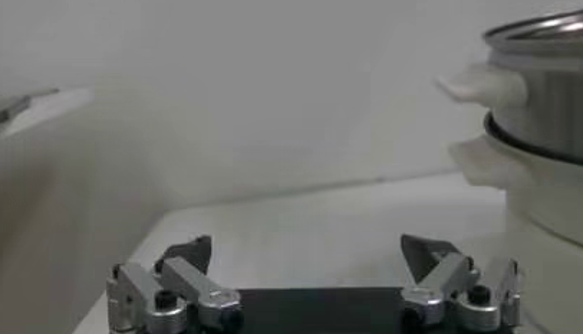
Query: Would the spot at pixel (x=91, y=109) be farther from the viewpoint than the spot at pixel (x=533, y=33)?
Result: Yes.
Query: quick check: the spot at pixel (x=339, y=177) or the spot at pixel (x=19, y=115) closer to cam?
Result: The spot at pixel (x=19, y=115).
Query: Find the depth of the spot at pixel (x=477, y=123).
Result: About 68.8 cm.
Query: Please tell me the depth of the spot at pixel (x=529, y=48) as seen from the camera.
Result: About 28.8 cm.
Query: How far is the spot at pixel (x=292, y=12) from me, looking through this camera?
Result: About 65.1 cm.
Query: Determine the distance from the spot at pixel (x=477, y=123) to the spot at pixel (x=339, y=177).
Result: About 21.4 cm.
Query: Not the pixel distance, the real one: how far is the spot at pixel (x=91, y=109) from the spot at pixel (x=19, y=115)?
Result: About 28.0 cm.
